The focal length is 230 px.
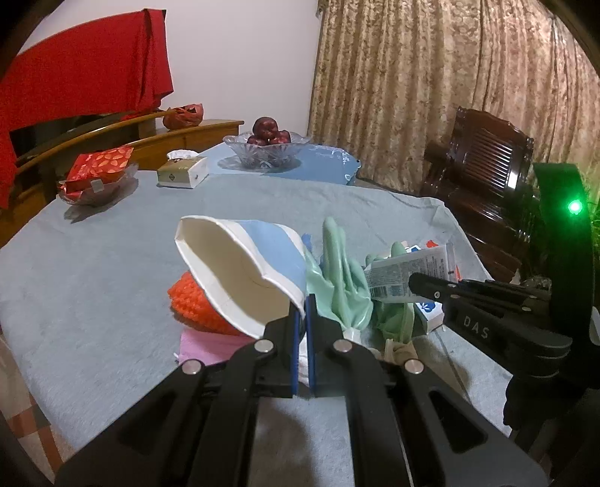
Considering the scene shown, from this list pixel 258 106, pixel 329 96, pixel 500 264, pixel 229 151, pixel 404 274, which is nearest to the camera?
pixel 404 274

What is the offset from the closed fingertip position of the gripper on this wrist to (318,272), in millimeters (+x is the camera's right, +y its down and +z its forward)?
(16, -11, 78)

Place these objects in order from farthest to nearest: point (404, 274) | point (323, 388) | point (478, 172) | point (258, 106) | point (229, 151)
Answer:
1. point (258, 106)
2. point (478, 172)
3. point (229, 151)
4. point (404, 274)
5. point (323, 388)

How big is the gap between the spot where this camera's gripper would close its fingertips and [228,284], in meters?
0.05

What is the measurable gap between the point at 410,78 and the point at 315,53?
108.7cm

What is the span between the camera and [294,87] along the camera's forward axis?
1.93 metres

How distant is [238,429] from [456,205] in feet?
4.47

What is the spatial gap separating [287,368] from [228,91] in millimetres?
1948

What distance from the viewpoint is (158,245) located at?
0.31 metres

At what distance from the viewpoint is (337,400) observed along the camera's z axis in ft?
0.53

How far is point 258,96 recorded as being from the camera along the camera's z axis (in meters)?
1.69

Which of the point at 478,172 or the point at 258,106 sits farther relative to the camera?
the point at 258,106

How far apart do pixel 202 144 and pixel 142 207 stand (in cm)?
93.4

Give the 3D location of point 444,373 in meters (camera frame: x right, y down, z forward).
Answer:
(0.143, 0.129, 0.173)

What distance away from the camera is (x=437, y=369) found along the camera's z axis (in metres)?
0.18

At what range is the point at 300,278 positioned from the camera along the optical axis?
0.13 meters

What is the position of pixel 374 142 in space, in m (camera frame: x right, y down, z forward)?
(0.708, -1.006, 2.004)

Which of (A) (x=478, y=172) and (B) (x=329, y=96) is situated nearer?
(A) (x=478, y=172)

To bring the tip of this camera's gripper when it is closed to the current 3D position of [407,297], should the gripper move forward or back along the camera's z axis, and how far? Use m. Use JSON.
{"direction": "forward", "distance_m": 0.058}

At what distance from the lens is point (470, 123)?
1211mm

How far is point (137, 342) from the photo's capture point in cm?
18.0

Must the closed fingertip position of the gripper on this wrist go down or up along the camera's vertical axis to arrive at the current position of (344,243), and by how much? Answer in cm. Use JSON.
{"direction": "up", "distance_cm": 3.7}

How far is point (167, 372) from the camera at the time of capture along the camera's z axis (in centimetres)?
16.2

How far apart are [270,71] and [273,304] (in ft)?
7.23

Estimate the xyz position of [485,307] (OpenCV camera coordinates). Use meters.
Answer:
(0.102, 0.034, 0.094)

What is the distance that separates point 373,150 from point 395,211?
6.194 ft
